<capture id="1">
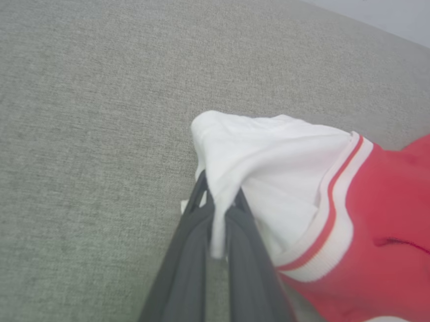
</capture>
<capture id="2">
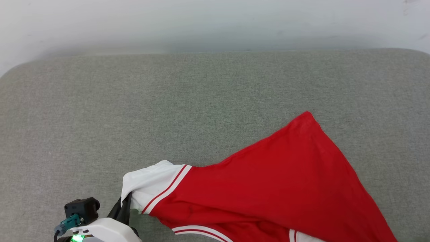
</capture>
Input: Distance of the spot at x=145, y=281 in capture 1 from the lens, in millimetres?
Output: Measured from the camera, the spot at x=145, y=281 in capture 1 is 123 millimeters away.
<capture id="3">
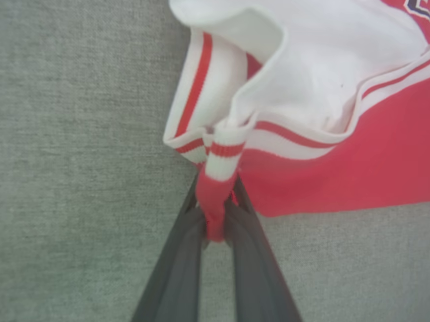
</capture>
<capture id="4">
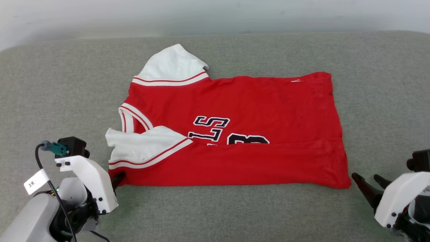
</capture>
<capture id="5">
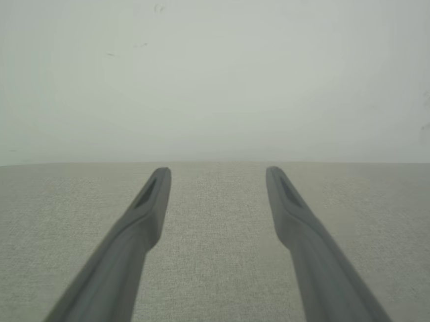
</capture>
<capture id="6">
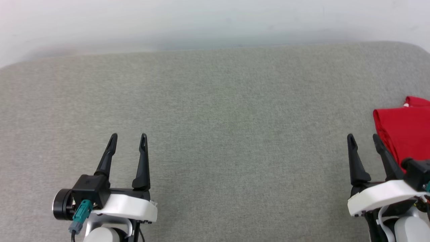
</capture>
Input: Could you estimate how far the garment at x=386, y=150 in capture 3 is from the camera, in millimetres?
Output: The camera is separated from the garment at x=386, y=150 in capture 3 by 144 millimeters.
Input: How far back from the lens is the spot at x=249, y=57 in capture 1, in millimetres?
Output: From where the picture was taken, the spot at x=249, y=57 in capture 1 is about 221 millimeters away.
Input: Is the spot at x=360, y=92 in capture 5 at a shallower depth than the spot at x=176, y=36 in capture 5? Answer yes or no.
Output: No
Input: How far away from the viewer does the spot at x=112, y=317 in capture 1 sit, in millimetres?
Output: The camera sees the spot at x=112, y=317 in capture 1 at a depth of 116 millimeters.
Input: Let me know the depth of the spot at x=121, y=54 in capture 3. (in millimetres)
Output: From where the picture was taken, the spot at x=121, y=54 in capture 3 is about 106 millimeters away.
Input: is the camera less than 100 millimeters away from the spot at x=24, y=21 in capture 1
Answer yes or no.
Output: No
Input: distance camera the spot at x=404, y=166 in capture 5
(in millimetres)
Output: The camera sees the spot at x=404, y=166 in capture 5 at a depth of 456 millimeters.
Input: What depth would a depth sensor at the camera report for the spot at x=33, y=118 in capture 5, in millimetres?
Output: The estimated depth of the spot at x=33, y=118 in capture 5 from the camera is 576 millimeters.
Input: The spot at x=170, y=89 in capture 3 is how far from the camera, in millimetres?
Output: The distance from the camera to the spot at x=170, y=89 in capture 3 comes out to 111 millimeters.
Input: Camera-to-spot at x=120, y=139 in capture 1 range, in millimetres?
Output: The distance from the camera to the spot at x=120, y=139 in capture 1 comes out to 154 millimeters.
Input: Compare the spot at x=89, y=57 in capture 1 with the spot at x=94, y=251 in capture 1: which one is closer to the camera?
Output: Between the spot at x=89, y=57 in capture 1 and the spot at x=94, y=251 in capture 1, the one closer to the camera is the spot at x=94, y=251 in capture 1.
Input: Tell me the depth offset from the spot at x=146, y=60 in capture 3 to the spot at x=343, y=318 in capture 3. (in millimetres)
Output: Taking the spot at x=146, y=60 in capture 3 as the reference, the spot at x=343, y=318 in capture 3 is farther away by 46 millimeters.
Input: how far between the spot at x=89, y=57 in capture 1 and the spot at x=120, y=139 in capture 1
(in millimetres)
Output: Going straight from the spot at x=89, y=57 in capture 1 to the spot at x=120, y=139 in capture 1 covers 76 millimeters.
